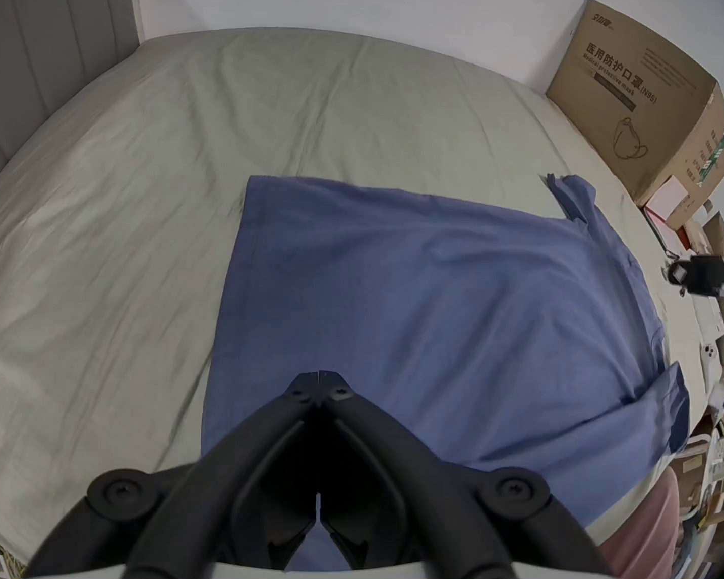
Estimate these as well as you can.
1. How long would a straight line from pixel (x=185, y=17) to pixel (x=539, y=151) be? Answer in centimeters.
103.3cm
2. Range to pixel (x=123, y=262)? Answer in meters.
0.186m
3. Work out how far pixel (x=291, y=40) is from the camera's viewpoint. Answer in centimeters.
50.8cm
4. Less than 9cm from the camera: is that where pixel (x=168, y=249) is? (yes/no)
no
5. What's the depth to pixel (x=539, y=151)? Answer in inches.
18.3in
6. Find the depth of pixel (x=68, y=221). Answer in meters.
0.183m
